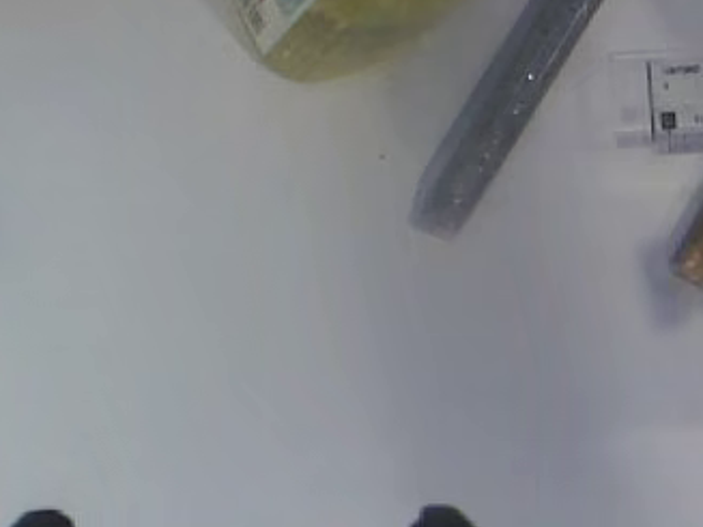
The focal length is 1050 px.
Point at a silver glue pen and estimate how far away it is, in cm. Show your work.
Location: (525, 69)
Opposite edges: (515, 38), (560, 67)
Apparent size = √((560 - 515)² + (67 - 38)²) = 54 px
True size ≈ 1.7 cm
Depth = focal length · true size / apparent size = 1050 · 1.7 / 54 = 33.1 cm
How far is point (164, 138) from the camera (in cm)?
31.6
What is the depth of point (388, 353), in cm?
32.4
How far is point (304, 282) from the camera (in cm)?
32.1
